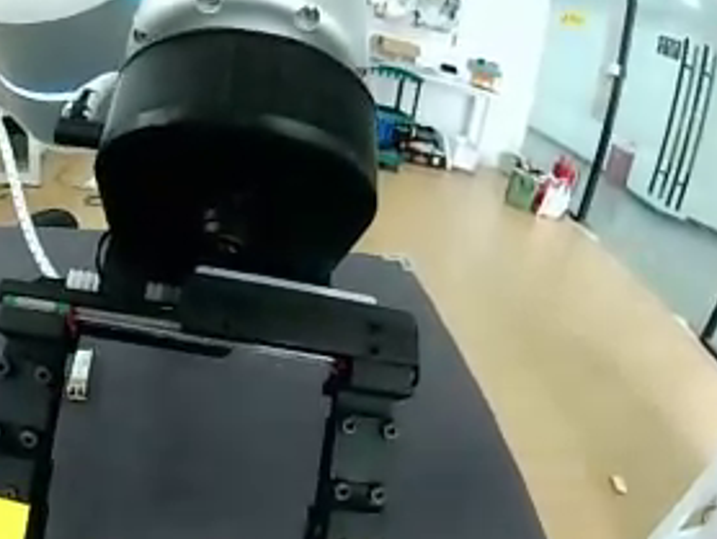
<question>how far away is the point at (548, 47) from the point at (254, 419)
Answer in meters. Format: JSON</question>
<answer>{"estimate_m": 4.705}</answer>
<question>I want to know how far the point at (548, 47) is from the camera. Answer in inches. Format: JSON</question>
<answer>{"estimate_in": 166.8}</answer>
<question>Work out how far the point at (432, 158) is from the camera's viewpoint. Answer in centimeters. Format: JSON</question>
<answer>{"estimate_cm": 409.2}</answer>
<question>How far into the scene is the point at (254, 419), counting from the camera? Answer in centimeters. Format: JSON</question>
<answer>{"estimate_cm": 39.2}</answer>
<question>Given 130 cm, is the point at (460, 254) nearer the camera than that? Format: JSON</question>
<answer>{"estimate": false}</answer>
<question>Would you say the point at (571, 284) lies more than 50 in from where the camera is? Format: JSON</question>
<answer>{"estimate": true}</answer>
